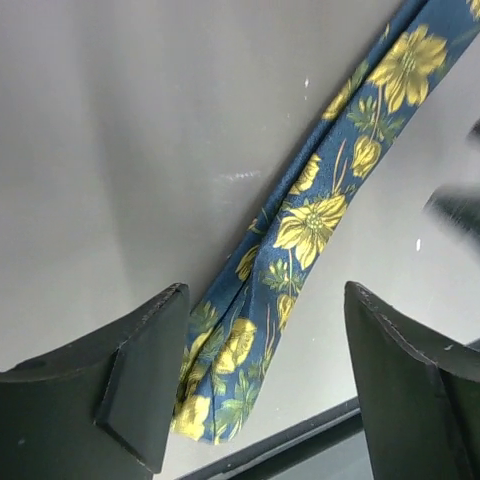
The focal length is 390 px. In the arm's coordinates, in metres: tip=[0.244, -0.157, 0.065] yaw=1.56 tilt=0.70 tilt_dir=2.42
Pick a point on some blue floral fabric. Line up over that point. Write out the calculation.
Blue floral fabric: pixel (239, 320)
Spot straight below the gripper: (213, 245)
Gap right in the image ~ 0.001 m
Gap up in the image ~ -0.028 m
Image right, in the arm's axes = (cos(yaw), sin(yaw)) = (cos(1.56), sin(1.56)) = (0.011, 1.000)
Image up, in the arm's axes = (-sin(yaw), cos(yaw)) = (-1.000, 0.011)
Move = gap right * image right + gap up * image up = 0.001 * (0.011, 1.000) + (-0.028) * (-1.000, 0.011) = (0.028, 0.001) m
New position = tip + move = (0.244, -0.157) + (0.028, 0.001) = (0.272, -0.156) m
Length of the move = sqrt(0.028**2 + 0.001**2) = 0.028 m
Lined up before moving (within 0.02 m)? 0.028 >= 0.02, so no
